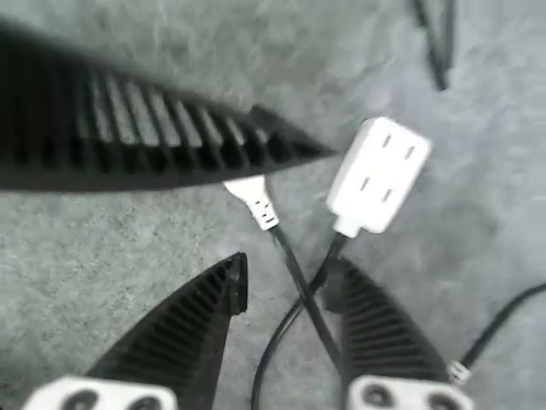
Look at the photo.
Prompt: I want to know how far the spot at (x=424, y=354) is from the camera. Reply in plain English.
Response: The image puts the spot at (x=424, y=354) at a depth of 8.8 centimeters.

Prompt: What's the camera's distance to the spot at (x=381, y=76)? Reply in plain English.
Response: Measured from the camera, the spot at (x=381, y=76) is 18.8 centimeters away.

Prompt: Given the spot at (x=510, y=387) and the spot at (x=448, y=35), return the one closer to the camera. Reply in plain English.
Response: Checking the spot at (x=510, y=387) against the spot at (x=448, y=35), the one with less depth is the spot at (x=448, y=35).

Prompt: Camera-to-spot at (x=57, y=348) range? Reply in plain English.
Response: The camera sees the spot at (x=57, y=348) at a depth of 18.5 centimeters.

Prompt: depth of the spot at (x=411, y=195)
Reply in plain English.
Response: The z-distance from the camera to the spot at (x=411, y=195) is 19.9 centimeters.

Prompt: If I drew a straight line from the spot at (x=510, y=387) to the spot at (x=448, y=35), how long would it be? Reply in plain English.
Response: A string stretched from the spot at (x=510, y=387) to the spot at (x=448, y=35) would measure 20.1 centimeters.

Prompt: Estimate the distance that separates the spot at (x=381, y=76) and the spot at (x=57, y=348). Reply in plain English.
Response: A string stretched from the spot at (x=381, y=76) to the spot at (x=57, y=348) would measure 20.4 centimeters.

